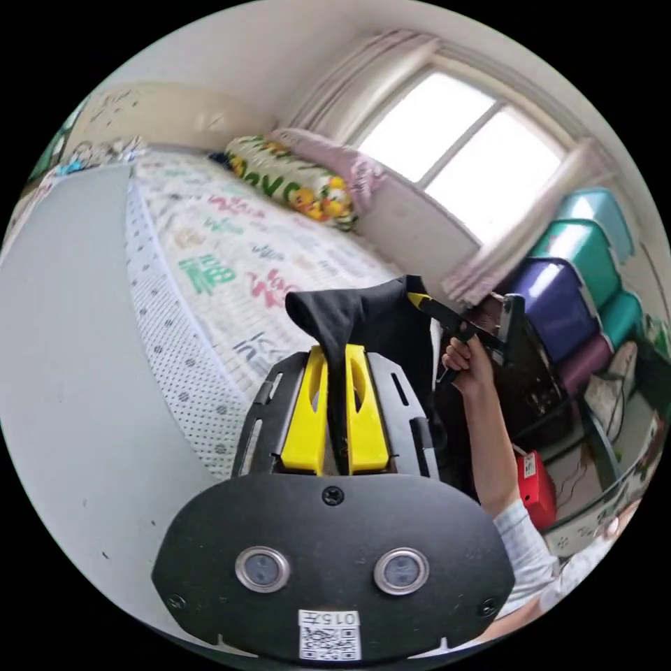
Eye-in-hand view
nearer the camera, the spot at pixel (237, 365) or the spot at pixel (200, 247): the spot at pixel (237, 365)
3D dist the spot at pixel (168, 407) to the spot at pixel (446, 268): 182.4 cm
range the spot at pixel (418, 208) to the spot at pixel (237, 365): 179.4 cm
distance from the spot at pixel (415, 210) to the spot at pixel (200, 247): 166.0 cm
